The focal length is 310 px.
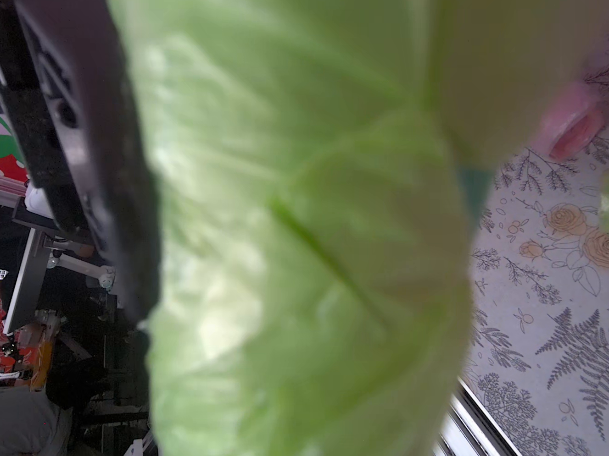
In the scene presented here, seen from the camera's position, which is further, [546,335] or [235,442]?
[546,335]

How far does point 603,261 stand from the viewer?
0.305 metres

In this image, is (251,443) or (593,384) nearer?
(251,443)

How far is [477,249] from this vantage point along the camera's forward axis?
0.379m

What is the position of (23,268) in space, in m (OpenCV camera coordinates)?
(-0.693, 0.093, 0.690)

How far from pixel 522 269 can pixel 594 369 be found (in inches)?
3.69

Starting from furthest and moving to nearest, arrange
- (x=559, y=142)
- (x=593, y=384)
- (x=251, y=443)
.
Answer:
(x=559, y=142) → (x=593, y=384) → (x=251, y=443)

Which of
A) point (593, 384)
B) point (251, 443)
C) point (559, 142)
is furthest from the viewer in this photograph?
point (559, 142)

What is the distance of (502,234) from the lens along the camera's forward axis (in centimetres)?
36.5

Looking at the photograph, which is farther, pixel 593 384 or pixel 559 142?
pixel 559 142

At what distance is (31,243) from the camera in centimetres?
70.1

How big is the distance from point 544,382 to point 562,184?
18.2cm

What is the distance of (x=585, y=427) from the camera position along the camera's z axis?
0.285 m

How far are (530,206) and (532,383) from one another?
166mm

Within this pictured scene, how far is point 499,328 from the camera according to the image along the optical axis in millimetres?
345

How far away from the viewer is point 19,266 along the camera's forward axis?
724 mm

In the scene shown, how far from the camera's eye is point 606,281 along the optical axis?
300mm

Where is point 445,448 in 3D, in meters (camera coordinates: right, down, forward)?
(0.151, 0.224, 0.348)

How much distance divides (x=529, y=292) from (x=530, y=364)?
6.5 centimetres

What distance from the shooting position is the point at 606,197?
0.281m

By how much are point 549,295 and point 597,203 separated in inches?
3.59

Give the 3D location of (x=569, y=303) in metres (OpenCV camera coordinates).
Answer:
(0.245, 0.066, 0.313)
